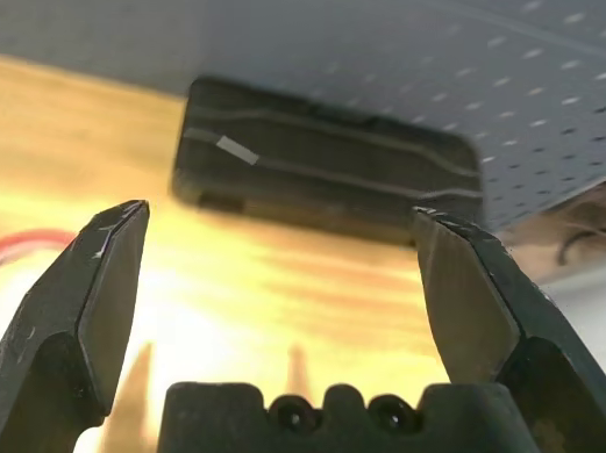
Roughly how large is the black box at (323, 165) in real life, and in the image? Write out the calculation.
Actual span ≈ 19.4 cm
Endpoints: (180, 136), (481, 197)
Span in pixels = √((481 - 180)² + (197 - 136)²) = 307 px
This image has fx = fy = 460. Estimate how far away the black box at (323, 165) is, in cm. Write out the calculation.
Distance = focal length × actual span / span in pixels = 460 × 19.4 / 307 = 29.1 cm
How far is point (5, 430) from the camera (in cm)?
6.1
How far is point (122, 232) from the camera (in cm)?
10.5
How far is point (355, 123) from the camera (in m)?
0.300
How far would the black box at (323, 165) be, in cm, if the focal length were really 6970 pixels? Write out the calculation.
Distance = focal length × actual span / span in pixels = 6970 × 19.4 / 307 = 440.4 cm
